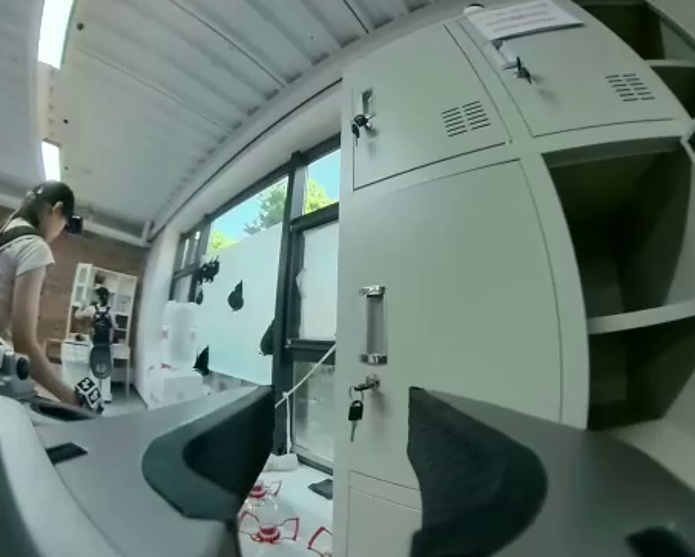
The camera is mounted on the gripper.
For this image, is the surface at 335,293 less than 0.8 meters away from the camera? no
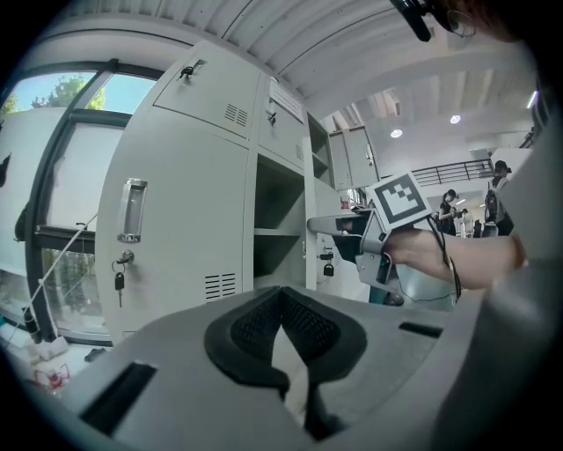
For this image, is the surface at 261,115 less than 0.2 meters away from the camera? no
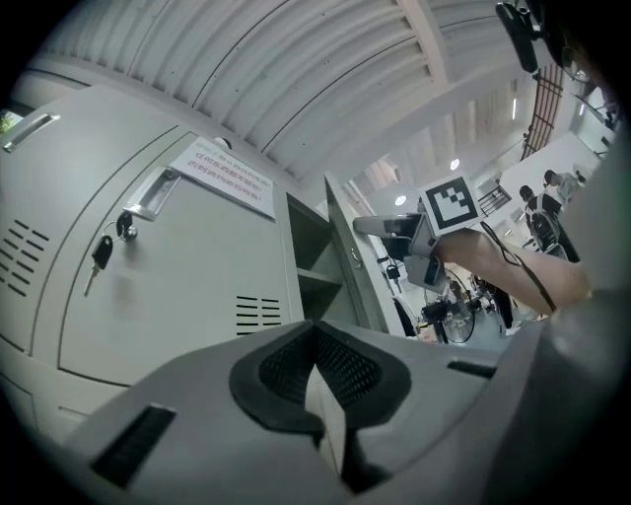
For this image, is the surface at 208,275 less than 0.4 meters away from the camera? yes
